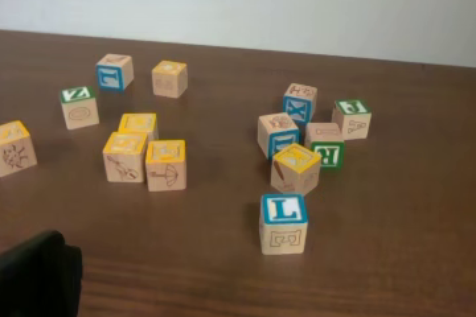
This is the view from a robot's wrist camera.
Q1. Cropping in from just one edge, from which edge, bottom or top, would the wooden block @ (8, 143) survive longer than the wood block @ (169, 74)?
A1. top

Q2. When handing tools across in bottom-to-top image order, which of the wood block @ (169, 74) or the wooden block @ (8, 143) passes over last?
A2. the wood block

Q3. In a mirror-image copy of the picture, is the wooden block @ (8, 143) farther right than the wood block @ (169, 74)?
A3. yes

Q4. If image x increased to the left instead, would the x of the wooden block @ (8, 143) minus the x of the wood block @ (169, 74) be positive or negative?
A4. positive

